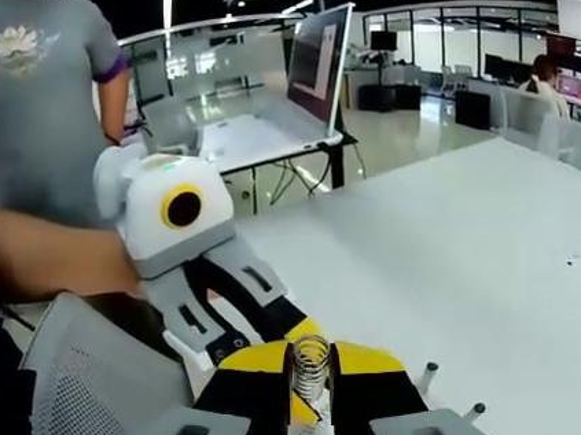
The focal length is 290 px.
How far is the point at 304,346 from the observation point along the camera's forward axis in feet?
0.359

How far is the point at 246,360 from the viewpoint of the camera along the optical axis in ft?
0.298

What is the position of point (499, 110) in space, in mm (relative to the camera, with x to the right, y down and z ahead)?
(3202, -1662, 3413)

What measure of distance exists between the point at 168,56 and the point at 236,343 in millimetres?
5770

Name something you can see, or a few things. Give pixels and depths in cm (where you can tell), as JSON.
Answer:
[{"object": "person", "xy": [24, 99]}, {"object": "spring", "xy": [312, 367], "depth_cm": 10.7}]

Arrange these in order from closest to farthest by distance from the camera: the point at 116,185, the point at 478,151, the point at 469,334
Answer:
the point at 116,185
the point at 469,334
the point at 478,151

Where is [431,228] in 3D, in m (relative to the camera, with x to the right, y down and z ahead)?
(0.257, 0.020, 0.486)

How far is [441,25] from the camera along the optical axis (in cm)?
407.8

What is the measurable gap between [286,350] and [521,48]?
5863 mm

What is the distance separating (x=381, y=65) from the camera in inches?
178.00

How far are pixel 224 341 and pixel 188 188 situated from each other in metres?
0.089

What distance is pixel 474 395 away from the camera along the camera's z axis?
0.217 metres

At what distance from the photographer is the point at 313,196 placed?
648 mm

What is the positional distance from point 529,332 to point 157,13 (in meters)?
6.016

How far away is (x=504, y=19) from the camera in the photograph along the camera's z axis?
3.217 m

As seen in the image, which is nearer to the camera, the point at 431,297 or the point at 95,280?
the point at 95,280

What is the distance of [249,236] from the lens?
536mm

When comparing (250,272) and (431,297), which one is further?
(431,297)
